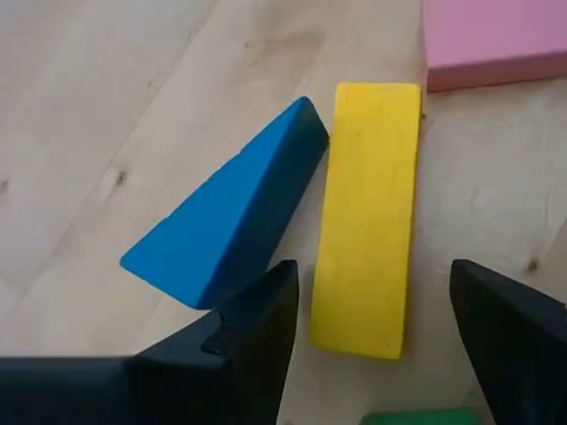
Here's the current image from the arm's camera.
1. The blue wedge at x=229, y=224: left or right of the hand?
Left
2. Closer to the jaws, the yellow bar at x=366, y=218 or is it the pink bar at x=552, y=38?
The yellow bar
